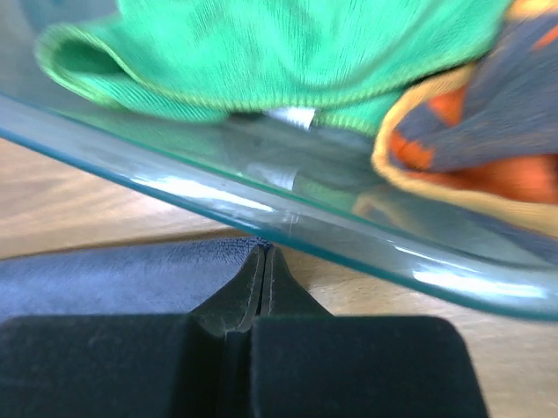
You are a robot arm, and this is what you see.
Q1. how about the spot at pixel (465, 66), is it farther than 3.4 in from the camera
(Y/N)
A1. Y

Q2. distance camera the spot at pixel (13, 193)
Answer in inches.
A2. Somewhere near 8.6 in.

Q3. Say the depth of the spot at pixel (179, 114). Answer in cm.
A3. I'd say 14.2 cm.

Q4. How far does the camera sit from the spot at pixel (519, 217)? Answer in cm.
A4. It's roughly 8.7 cm from the lens.

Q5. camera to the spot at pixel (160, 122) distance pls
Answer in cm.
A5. Depth: 13.4 cm.

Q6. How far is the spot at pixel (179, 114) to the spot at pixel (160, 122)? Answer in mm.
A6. Best guess: 11 mm.

